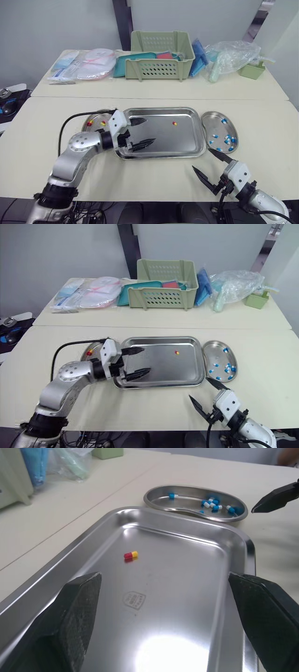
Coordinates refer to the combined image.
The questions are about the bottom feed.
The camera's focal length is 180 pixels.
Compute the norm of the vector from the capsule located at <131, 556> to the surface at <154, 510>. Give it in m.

Roughly 0.090 meters.

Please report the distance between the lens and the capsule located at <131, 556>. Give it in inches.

Roughly 9.5 inches.

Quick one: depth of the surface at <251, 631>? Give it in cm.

Roughly 7.8 centimeters.

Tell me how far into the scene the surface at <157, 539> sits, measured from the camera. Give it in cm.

Roughly 27.8 centimeters.

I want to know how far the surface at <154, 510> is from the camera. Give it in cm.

Roughly 28.7 centimeters.

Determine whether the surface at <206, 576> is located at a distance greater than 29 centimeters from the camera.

No.

